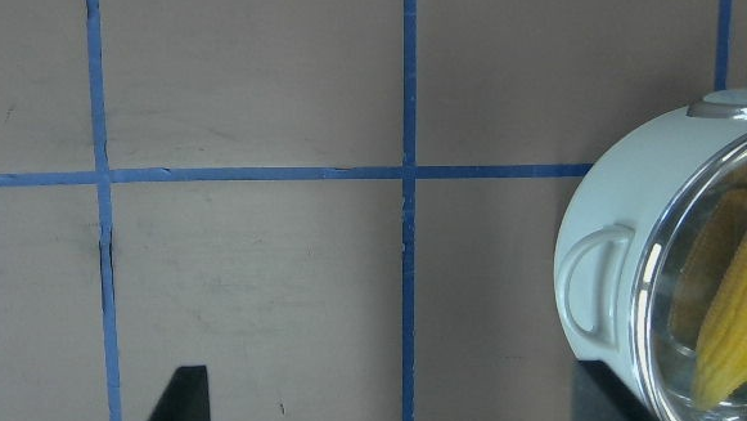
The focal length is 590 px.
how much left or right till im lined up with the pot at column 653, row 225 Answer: right: 17.0 cm
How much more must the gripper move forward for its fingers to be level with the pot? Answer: 18.4 cm
